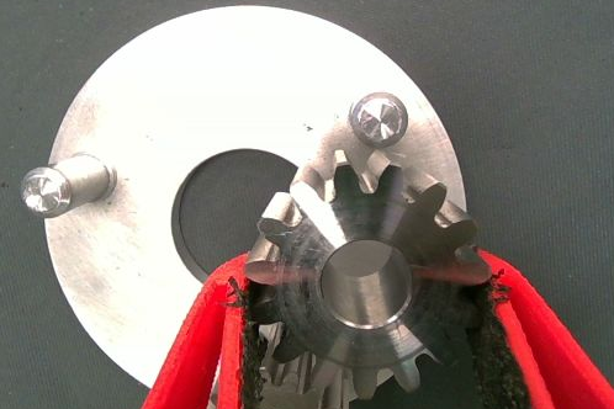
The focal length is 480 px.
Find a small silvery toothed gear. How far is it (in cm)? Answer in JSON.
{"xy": [337, 245], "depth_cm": 7.8}
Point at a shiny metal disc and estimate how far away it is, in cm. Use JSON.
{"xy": [217, 80], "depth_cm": 14.5}
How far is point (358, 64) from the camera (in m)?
0.142
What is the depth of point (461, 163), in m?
0.154
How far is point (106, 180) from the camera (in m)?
0.148
